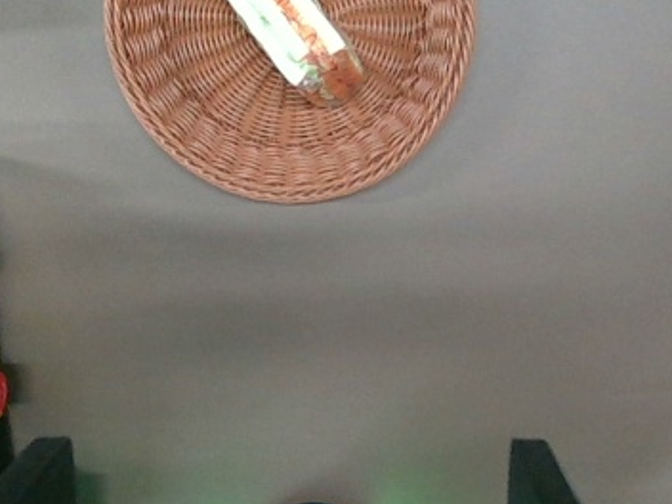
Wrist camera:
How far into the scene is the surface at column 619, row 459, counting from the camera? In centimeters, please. About 76.1 cm from the camera.
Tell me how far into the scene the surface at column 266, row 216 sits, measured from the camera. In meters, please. Close to 0.683 m.
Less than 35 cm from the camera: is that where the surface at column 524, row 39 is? No.
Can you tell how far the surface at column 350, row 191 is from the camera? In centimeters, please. Estimated at 61.9 cm.
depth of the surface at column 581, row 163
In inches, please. Its depth is about 26.2 in.
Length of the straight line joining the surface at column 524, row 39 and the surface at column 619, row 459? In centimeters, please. I'd say 43.6 cm.
